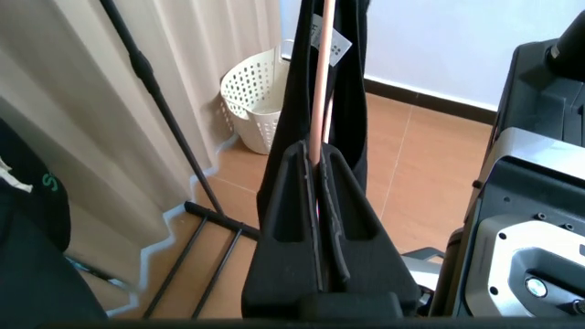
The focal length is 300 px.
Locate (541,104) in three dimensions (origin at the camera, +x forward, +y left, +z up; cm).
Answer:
(38.7, -33.1, 8.0)

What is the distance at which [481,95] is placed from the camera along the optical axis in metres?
1.384

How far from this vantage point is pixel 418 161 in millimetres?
1400

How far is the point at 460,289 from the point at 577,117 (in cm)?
27.8

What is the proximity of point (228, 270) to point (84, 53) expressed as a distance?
872 mm

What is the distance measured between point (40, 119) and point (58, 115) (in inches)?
1.75

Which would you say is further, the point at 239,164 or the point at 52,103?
the point at 239,164

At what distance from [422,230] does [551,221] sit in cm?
94.3

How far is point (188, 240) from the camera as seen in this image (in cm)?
125.9

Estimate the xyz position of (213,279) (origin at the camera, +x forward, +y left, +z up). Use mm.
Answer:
(1155, 298, -445)

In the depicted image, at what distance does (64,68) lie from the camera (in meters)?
0.675

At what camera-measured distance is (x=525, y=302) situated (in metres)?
0.271

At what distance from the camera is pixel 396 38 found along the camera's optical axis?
4.531 ft

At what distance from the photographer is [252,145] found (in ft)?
4.768

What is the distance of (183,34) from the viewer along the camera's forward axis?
3.115 ft

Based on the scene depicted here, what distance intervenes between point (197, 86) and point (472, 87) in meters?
1.225

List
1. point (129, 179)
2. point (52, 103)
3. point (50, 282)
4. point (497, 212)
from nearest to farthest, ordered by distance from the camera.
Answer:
point (497, 212), point (50, 282), point (52, 103), point (129, 179)

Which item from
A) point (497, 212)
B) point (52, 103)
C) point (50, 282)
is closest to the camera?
point (497, 212)

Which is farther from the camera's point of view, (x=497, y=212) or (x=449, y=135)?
(x=449, y=135)

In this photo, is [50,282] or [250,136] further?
[250,136]

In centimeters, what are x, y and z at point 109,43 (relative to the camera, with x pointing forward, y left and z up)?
(74.4, 45.7, 30.9)

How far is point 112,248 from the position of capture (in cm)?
100.2

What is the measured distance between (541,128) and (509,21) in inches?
40.80
